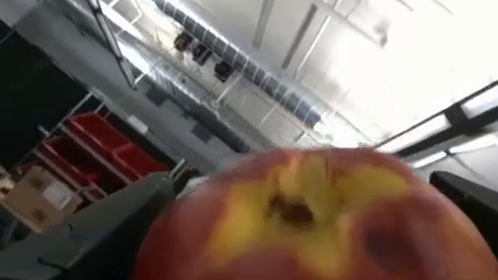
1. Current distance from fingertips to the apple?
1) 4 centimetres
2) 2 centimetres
1) 4 centimetres
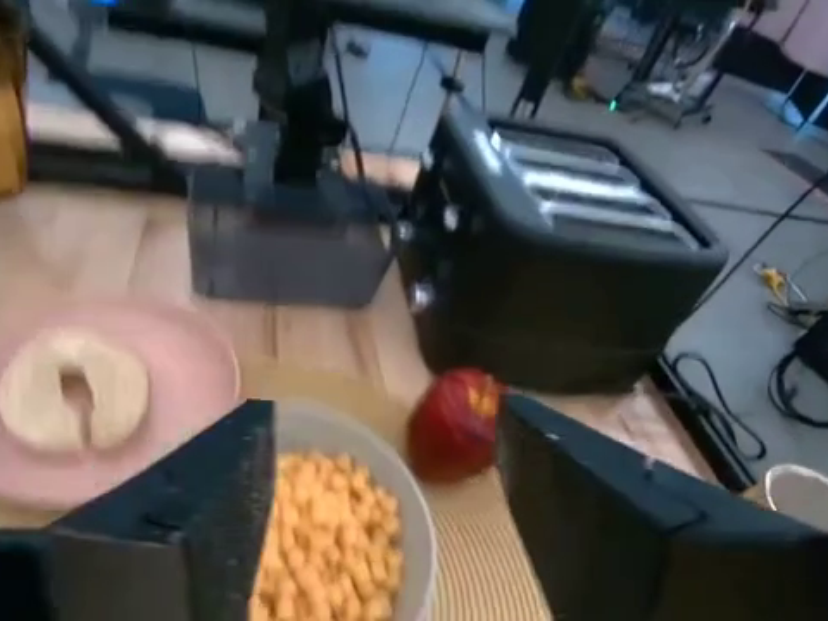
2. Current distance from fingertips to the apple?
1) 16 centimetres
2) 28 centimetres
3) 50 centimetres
2) 28 centimetres
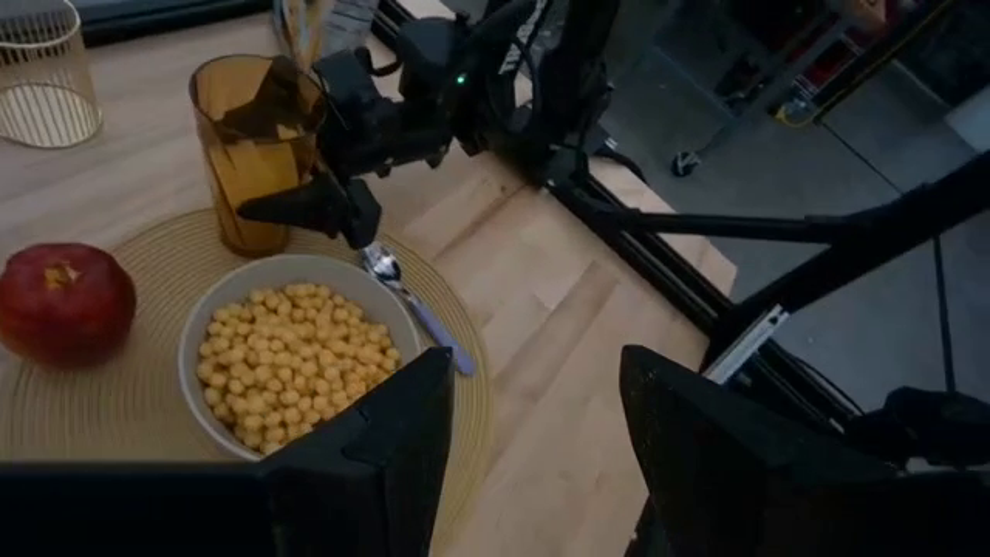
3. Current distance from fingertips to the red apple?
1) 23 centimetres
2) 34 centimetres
2) 34 centimetres
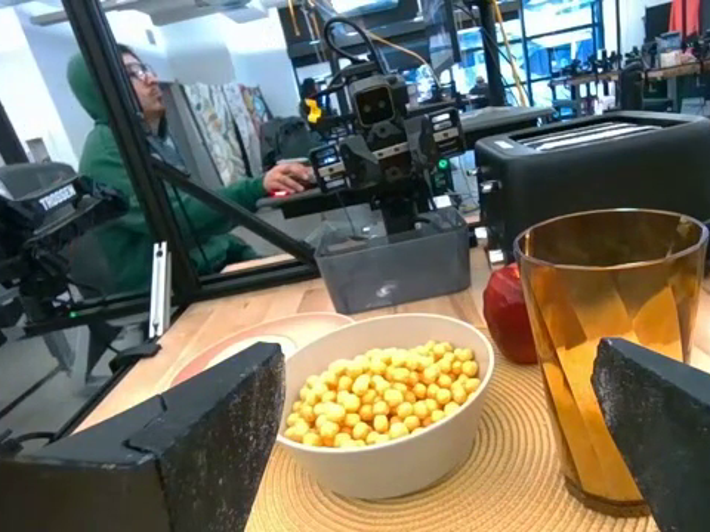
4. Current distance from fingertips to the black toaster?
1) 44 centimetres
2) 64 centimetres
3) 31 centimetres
1) 44 centimetres
